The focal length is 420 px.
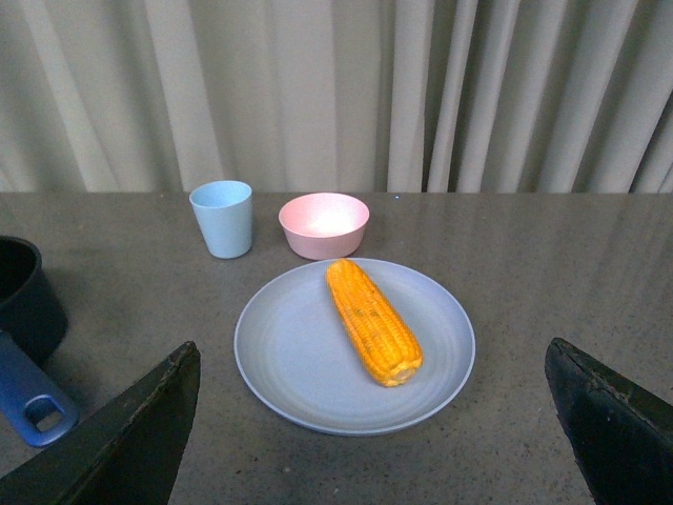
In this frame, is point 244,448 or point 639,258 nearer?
point 244,448

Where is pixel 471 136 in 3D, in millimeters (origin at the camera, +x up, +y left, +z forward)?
(190, -211, 654)

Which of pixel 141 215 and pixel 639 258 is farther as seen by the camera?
pixel 141 215

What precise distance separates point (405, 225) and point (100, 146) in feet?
1.69

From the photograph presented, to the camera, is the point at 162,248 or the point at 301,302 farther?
the point at 162,248

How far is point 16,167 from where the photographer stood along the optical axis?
711mm

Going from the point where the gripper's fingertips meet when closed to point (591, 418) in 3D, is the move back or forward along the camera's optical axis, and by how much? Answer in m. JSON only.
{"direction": "back", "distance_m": 0.017}

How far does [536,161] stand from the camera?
0.71m

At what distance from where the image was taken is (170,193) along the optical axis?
729mm

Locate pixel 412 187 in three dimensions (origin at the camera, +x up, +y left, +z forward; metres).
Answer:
(0.118, -0.129, 0.710)

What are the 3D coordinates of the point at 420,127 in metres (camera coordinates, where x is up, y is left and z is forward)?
(0.198, -0.127, 0.638)

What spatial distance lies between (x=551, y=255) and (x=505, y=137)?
0.731 feet

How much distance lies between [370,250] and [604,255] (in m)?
0.31

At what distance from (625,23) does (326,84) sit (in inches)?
15.98

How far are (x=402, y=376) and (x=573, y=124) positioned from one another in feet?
1.73

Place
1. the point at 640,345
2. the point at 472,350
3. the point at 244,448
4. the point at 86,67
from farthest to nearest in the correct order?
the point at 86,67 > the point at 640,345 > the point at 472,350 > the point at 244,448

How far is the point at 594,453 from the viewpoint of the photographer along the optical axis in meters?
0.08

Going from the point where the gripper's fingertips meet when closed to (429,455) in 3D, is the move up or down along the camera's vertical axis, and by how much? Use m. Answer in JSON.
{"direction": "down", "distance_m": 0.132}

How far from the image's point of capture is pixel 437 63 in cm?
60.0

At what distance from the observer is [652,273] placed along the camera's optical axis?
0.52 meters

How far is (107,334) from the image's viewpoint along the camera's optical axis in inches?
17.24

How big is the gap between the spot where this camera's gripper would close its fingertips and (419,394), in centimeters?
28.5

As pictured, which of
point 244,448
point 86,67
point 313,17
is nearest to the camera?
point 244,448

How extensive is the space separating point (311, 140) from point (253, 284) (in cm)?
27.2

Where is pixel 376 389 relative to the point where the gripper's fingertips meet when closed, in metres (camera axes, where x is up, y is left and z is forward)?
(-0.094, -0.028, 0.268)

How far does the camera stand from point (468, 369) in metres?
0.36

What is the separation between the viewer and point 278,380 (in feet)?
1.23
